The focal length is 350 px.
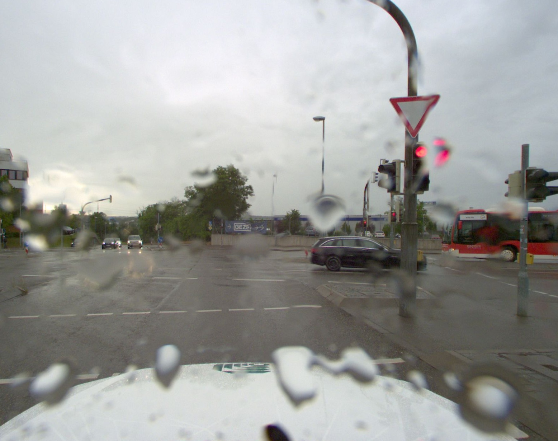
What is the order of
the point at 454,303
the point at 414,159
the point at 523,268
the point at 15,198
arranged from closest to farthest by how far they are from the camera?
the point at 523,268, the point at 414,159, the point at 454,303, the point at 15,198

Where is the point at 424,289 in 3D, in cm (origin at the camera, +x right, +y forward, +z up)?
(353, 913, -171)

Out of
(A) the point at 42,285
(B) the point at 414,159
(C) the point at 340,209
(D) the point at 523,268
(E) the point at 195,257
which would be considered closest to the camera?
(D) the point at 523,268

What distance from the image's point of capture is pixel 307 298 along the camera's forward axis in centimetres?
806

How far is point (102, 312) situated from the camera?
6.49 m

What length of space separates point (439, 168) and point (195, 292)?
6193 mm

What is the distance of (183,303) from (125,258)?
1775 cm

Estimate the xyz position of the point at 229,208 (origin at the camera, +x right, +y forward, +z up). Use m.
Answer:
(-7.09, 48.05, 1.61)

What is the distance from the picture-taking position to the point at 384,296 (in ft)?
25.9

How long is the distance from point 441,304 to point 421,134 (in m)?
3.65

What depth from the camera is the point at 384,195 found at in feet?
22.6

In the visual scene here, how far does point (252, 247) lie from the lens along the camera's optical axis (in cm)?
3830

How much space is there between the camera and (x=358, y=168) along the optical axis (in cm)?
701

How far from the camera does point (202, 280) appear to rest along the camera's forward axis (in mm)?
11511

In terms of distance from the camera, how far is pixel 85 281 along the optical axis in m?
11.0

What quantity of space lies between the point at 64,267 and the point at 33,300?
9.75m

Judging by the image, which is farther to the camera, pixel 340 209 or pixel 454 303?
pixel 340 209

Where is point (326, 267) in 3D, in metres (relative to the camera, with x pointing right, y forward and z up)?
(1.91, 14.87, -1.96)

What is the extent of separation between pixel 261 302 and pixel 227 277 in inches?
203

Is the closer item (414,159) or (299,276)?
(414,159)

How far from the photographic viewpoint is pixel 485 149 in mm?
6404

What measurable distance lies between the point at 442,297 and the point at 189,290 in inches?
252
